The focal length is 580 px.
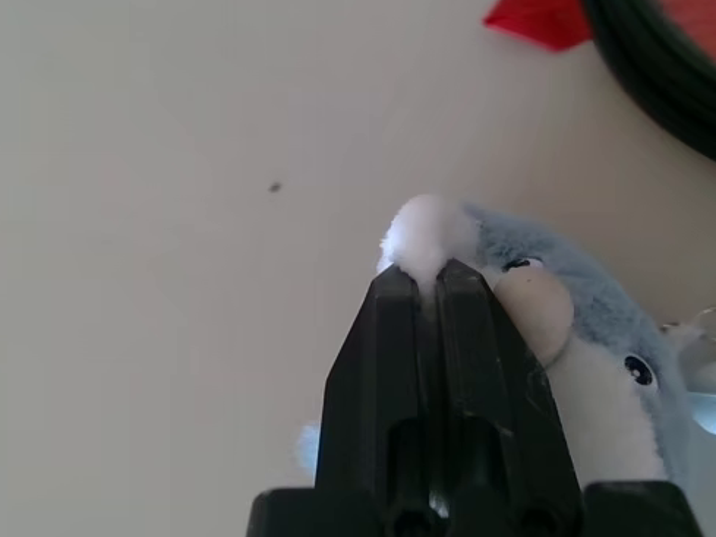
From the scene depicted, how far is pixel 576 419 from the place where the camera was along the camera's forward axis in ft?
0.31

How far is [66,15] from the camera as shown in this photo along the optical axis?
0.27m

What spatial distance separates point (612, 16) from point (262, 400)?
159 millimetres

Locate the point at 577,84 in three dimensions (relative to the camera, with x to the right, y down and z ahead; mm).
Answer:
(69, -58, 176)

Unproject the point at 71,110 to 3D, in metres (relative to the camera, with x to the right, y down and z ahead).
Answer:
(-0.122, -0.067, 0.249)

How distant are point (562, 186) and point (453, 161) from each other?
35mm

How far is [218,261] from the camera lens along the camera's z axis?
202 millimetres

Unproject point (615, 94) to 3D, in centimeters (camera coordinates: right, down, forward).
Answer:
(7.9, -5.3, 17.1)

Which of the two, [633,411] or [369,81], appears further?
[369,81]

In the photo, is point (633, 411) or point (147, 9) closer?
point (633, 411)

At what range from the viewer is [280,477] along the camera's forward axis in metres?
0.17

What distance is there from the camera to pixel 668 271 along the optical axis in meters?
0.15

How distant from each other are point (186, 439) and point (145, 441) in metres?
0.02

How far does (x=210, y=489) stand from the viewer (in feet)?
0.59

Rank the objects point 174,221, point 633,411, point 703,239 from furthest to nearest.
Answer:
point 174,221 > point 703,239 > point 633,411

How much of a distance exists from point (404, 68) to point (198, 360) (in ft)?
0.40

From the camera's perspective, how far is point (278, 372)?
0.18 metres

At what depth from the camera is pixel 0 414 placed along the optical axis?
21.6cm

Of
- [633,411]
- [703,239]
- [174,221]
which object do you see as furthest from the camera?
[174,221]

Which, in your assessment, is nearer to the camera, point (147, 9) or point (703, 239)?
point (703, 239)

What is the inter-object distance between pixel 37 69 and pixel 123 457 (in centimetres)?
18.0

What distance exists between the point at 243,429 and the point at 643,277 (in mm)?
126

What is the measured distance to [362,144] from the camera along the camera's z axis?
196mm
